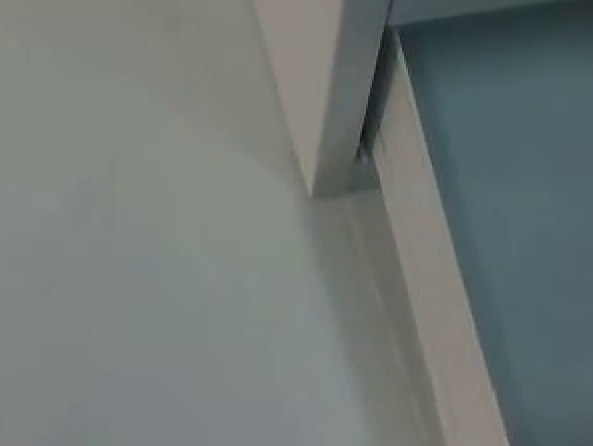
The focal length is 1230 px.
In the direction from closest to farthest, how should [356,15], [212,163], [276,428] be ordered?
1. [356,15]
2. [276,428]
3. [212,163]

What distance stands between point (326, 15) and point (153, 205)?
11.7 centimetres

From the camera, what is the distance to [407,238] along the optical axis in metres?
0.44

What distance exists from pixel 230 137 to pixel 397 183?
82 millimetres

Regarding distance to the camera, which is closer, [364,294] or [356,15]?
[356,15]

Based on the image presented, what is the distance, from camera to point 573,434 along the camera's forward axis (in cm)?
42.8

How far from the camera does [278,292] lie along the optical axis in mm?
453

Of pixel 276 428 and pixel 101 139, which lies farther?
pixel 101 139

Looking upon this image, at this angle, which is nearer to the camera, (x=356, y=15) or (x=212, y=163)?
(x=356, y=15)

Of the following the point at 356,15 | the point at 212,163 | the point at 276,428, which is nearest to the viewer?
the point at 356,15

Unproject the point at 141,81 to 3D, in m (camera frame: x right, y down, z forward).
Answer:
(-0.063, -0.057, 0.497)

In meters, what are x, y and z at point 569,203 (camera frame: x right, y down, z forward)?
(0.100, -0.007, 0.466)

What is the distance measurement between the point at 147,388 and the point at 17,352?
0.161ft

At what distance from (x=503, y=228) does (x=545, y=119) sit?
4.7cm

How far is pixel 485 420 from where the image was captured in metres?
0.37

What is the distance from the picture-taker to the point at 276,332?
1.459 ft

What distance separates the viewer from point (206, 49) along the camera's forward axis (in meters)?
0.51

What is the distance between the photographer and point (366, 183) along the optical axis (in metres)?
0.47

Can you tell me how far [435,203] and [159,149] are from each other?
5.20 inches

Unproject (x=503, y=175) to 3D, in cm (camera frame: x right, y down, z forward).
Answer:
(7.6, -1.7, 46.6)

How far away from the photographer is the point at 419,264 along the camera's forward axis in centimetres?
43.1

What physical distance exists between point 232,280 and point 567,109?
0.14 meters

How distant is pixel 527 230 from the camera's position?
18.12 inches
